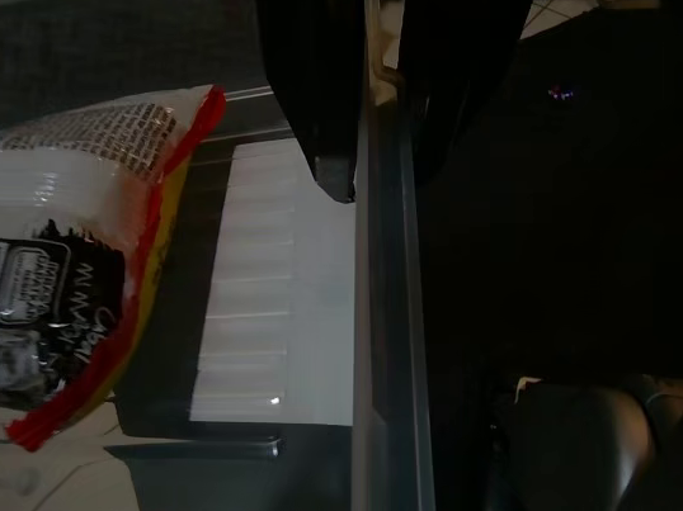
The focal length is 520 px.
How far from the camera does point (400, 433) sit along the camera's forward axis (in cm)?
7.3

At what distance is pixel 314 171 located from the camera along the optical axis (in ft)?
0.308

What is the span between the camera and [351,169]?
0.295ft

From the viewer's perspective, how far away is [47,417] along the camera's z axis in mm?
109

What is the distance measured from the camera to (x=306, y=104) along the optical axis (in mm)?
75

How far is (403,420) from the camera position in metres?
0.074

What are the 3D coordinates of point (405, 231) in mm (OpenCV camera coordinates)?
(10, -4, 81)

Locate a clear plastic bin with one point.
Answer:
(385,356)

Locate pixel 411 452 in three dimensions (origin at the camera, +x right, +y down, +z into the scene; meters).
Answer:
(0.010, 0.027, 0.072)

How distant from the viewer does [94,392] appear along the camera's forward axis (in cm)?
11.5

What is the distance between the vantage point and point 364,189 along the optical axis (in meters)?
0.080

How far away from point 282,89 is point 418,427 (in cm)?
5.2
